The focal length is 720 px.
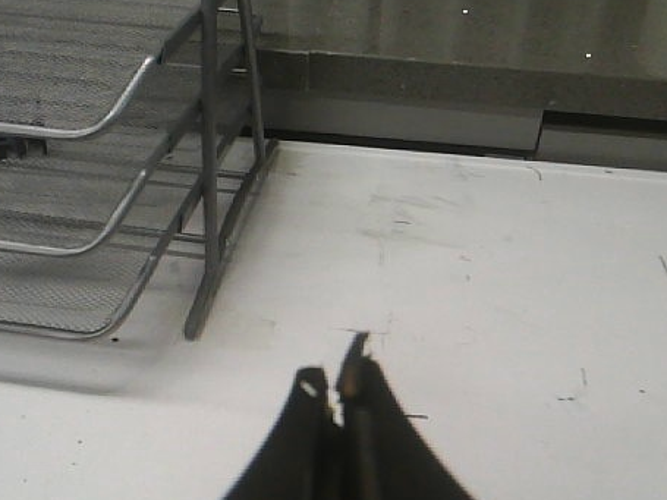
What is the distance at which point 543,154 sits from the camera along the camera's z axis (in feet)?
2.279

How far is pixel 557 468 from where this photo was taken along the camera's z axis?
0.406 metres

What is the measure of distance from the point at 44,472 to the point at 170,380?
87 millimetres

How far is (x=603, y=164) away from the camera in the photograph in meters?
0.694

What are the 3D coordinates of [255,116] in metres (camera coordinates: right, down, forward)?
(-0.068, -0.117, 0.628)

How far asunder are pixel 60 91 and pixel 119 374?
174 mm

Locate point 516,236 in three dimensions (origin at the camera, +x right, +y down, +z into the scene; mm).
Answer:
(150, -11, 591)

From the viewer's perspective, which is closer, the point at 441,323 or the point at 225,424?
the point at 225,424

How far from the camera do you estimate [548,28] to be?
730 millimetres

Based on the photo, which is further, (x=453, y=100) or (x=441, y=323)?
(x=453, y=100)

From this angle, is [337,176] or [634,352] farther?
[337,176]

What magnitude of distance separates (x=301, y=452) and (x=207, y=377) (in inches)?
14.82

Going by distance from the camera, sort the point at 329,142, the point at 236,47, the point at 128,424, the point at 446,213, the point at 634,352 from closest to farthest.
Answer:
the point at 128,424
the point at 634,352
the point at 236,47
the point at 446,213
the point at 329,142

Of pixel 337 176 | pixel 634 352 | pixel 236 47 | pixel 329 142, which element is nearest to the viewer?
pixel 634 352

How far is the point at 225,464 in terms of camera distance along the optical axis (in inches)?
15.75

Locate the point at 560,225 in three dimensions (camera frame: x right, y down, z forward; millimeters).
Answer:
(190, -21, 607)

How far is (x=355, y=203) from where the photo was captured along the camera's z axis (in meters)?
0.624

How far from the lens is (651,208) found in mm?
632

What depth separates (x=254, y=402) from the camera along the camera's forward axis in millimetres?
437

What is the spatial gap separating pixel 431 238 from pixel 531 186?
0.131 meters

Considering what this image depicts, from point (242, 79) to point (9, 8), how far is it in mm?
194

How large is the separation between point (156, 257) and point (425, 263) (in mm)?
217

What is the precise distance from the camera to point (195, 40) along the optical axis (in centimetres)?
45.4
